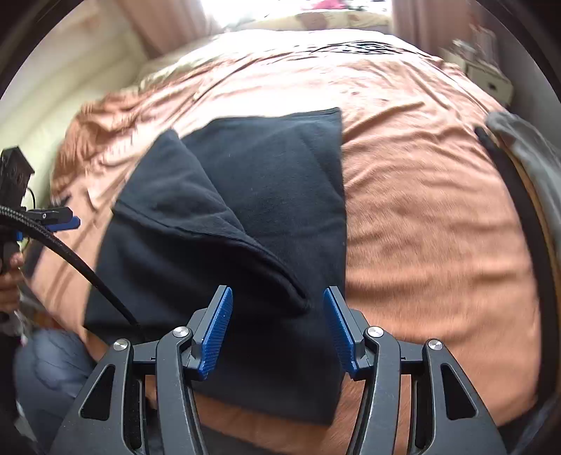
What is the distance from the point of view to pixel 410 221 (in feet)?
0.593

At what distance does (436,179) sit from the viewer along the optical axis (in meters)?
0.197

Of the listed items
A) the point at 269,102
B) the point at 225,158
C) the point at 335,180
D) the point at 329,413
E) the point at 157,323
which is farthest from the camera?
the point at 269,102

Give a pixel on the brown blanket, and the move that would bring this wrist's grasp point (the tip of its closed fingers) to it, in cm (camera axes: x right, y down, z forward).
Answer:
(420, 217), offset (13.2, -5.6, 5.0)

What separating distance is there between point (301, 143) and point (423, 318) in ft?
0.737

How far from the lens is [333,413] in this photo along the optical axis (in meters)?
0.120

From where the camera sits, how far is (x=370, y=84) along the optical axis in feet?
1.120

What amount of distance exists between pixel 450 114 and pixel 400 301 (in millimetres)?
355

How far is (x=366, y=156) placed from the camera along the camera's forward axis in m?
0.234

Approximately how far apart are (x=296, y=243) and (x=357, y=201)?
0.241 ft

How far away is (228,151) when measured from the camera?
0.918 feet

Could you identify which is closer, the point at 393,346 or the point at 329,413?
the point at 393,346

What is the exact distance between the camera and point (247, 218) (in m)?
0.213

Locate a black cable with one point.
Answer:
(70,259)

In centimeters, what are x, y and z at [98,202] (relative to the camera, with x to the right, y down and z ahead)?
(-40.9, -8.2, 38.1)

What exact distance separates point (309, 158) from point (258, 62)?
60.4 cm

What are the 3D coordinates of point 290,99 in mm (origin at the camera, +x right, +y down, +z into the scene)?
(22, -267, 371)

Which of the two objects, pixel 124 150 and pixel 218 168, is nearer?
pixel 218 168

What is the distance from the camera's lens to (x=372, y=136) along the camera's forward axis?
0.254 m
